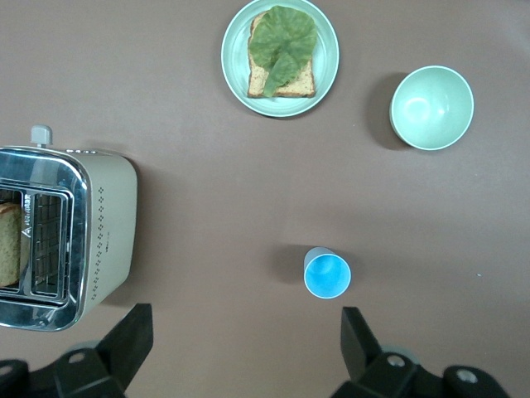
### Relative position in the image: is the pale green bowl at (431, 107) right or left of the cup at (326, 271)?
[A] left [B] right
[B]

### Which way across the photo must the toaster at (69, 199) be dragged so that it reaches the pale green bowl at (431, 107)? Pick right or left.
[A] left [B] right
[B]

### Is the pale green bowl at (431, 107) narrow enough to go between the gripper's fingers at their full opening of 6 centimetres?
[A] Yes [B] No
[B]

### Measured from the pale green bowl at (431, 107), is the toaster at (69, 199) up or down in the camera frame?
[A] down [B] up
[A]

